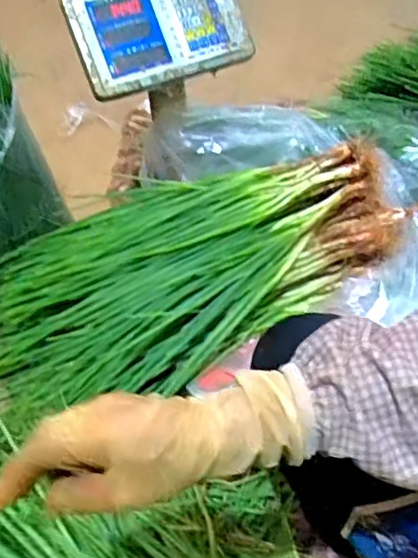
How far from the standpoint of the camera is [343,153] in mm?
779

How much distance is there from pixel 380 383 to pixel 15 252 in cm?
58.7

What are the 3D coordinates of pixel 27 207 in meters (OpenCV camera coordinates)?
(-0.256, -0.101, 0.815)

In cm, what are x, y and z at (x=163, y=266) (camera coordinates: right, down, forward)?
(-5.7, -1.6, 73.0)

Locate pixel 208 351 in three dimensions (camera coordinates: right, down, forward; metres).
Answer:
(-0.001, 0.089, 0.712)

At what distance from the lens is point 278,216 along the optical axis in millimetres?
749

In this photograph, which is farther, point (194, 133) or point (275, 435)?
point (194, 133)

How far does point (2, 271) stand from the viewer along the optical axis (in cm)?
77.5

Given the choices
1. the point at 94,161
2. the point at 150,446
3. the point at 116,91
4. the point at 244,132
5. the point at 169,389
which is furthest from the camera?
the point at 94,161

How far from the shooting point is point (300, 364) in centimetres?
37.1

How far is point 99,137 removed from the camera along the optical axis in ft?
5.080

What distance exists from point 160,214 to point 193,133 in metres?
0.156

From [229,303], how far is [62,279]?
21.8 cm

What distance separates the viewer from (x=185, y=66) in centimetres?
79.5

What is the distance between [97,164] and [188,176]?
784mm

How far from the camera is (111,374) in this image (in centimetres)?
68.0

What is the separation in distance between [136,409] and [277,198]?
463mm

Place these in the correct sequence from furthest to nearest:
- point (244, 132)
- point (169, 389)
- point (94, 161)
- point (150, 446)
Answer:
point (94, 161), point (244, 132), point (169, 389), point (150, 446)

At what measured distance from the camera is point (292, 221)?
0.740 metres

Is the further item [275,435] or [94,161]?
[94,161]

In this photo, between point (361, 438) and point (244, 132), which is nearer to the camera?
point (361, 438)

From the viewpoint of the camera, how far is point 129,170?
1184 millimetres

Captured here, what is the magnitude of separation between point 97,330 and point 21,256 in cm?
17.5
